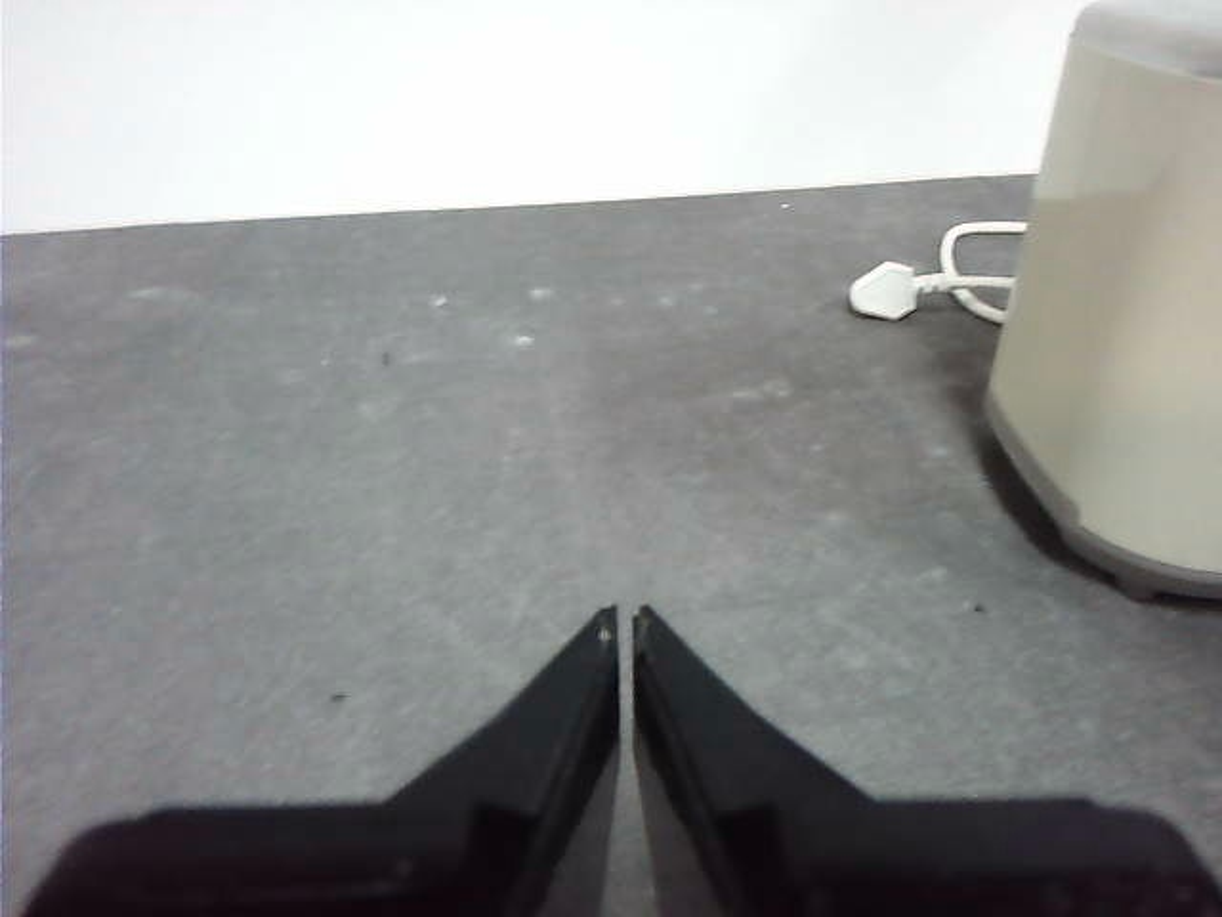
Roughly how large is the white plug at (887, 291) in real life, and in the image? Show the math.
Actual size: about 3.9 cm
Edges: (850, 291), (917, 291)
Size in pixels = 917 - 850 = 67 px
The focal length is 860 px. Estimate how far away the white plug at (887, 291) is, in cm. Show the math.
Distance = focal length * actual size / size in pixels = 860 * 3.9 / 67 = 50.1 cm
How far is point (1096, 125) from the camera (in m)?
0.288
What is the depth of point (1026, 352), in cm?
35.1
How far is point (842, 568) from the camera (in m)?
0.327
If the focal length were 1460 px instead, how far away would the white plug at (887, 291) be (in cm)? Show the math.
Distance = focal length * actual size / size in pixels = 1460 * 3.9 / 67 = 85.0 cm
